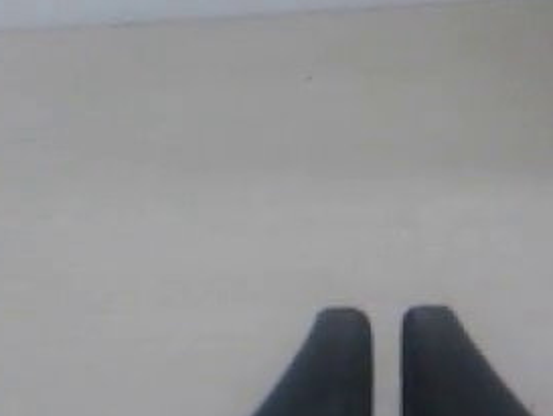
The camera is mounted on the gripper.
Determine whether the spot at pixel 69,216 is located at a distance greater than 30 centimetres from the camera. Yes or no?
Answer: Yes.
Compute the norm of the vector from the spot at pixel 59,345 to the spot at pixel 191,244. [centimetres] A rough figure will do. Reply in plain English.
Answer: Taking depth into account, the spot at pixel 59,345 and the spot at pixel 191,244 are 8 centimetres apart.
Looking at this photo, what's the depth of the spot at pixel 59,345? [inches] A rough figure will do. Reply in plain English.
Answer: The spot at pixel 59,345 is at a depth of 17 inches.
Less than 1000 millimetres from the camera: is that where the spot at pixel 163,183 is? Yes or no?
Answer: Yes.
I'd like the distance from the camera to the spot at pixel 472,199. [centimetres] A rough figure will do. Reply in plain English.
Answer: The spot at pixel 472,199 is at a depth of 48 centimetres.
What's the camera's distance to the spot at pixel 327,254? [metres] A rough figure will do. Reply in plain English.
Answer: Measured from the camera, the spot at pixel 327,254 is 0.46 metres away.
